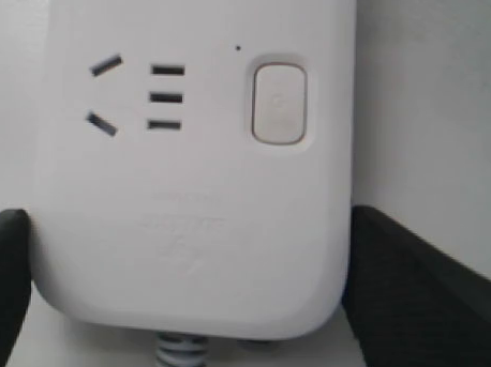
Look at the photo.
Query: Report the depth value at the power strip at pixel column 191, row 210. [cm] Digits only.
Result: 11.1
Query: Report the distance the switch at pixel column 279, row 81 lies ahead of the fingertips along the gripper's heading. [cm] Digits only.
Result: 0.9
Query: Which side would I find the switch at pixel column 279, row 81 on relative to my fingers, left or right?
Result: right
